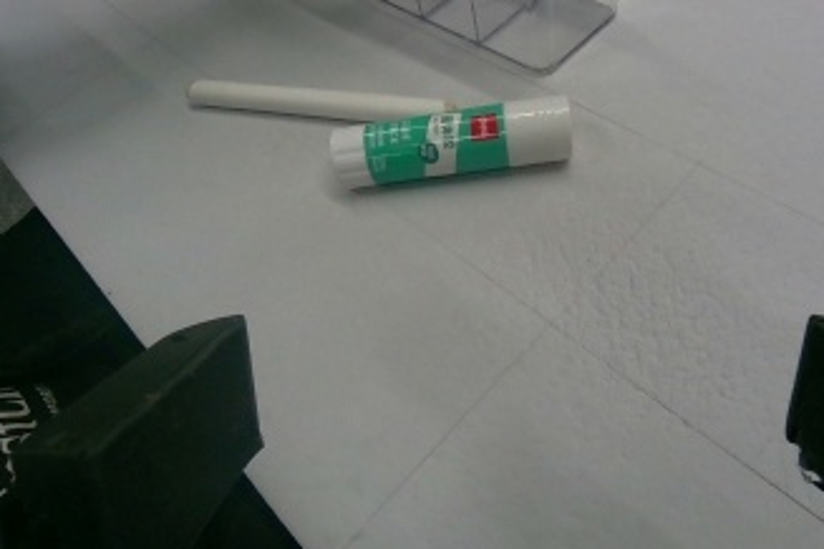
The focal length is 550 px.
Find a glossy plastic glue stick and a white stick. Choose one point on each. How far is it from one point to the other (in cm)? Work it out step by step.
Glossy plastic glue stick: pixel (505, 134), depth ≈ 21.1 cm
White stick: pixel (298, 101), depth ≈ 26.1 cm
Gap in the image plane ≈ 10.0 cm
Depth gap = 26.1 - 21.1 = 5.0 cm
Total distance = sqrt(gap in the image plane^2 + depth gap^2) = sqrt(10.0^2 + 5.0^2) = 11.2 cm
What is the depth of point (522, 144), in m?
0.214
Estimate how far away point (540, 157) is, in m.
0.218
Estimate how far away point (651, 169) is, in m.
0.219
